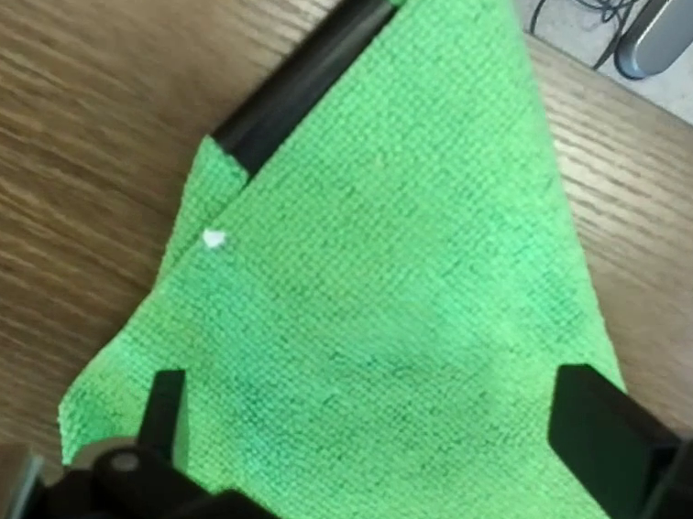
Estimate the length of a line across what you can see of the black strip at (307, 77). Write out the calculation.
Real size: about 1.2 cm
Endpoints: (288, 58), (324, 93)
Size in pixels = sqrt((324 - 288)^2 + (93 - 58)^2) = 50 px
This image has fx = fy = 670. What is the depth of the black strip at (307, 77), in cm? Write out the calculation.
Distance = focal length * real size / size in pixels = 670 * 1.2 / 50 = 16.1 cm
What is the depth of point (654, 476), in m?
0.124
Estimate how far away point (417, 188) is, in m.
0.171
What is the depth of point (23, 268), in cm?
17.2
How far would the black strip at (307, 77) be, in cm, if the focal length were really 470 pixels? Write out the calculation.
Distance = focal length * real size / size in pixels = 470 * 1.2 / 50 = 11.3 cm
